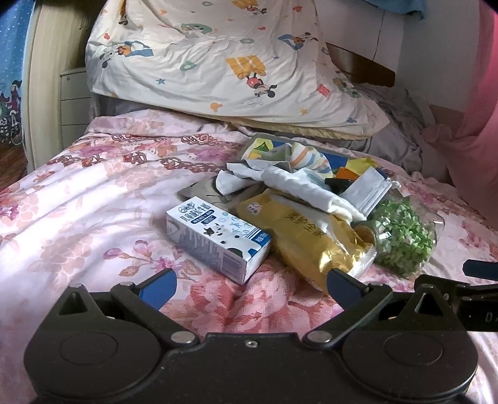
(1) Where in the image can you see a cartoon-print pillow?
Solution: 218,62
(2) what depth is the pink floral sheet seen at 93,199 at
Spell it out.
Solution: Twenty-seven centimetres
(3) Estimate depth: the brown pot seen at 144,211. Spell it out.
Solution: Not visible
(4) Point to a gold foil pouch.
Solution: 314,242
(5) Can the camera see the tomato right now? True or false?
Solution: False
